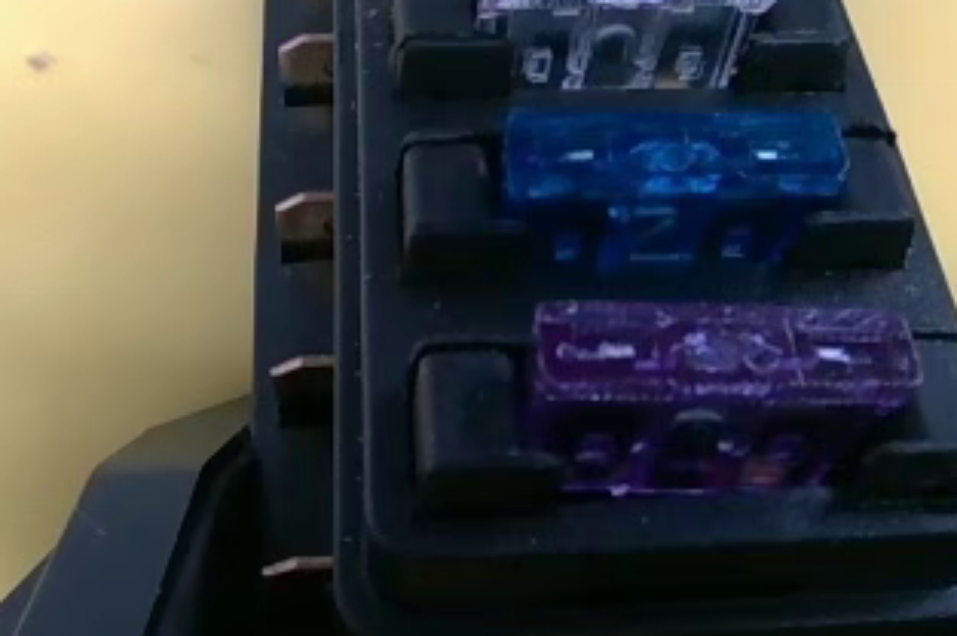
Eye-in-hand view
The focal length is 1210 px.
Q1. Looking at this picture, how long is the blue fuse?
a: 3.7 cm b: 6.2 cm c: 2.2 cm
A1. c

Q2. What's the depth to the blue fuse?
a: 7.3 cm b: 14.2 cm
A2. a

